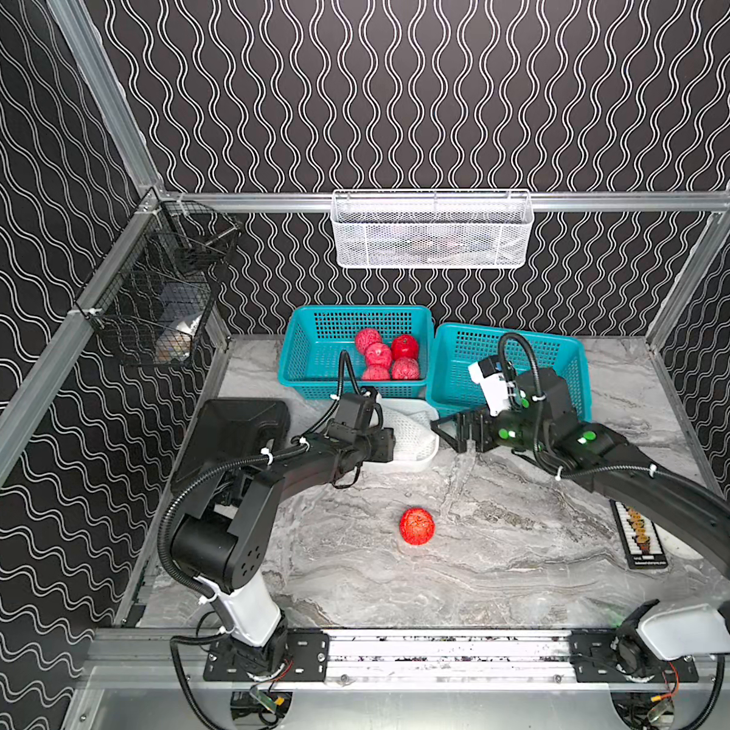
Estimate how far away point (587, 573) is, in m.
0.849
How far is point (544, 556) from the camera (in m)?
0.871
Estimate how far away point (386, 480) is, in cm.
96.9
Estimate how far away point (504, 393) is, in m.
0.707
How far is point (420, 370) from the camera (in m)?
1.103
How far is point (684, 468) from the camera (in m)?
0.985
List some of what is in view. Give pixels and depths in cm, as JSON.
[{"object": "netted apple", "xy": [365, 338], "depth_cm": 113.7}]
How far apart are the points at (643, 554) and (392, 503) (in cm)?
49.0
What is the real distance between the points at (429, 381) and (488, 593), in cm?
43.6
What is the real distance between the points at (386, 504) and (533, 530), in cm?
29.8
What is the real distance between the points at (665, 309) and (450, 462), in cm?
70.0
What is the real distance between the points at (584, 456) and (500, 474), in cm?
41.7
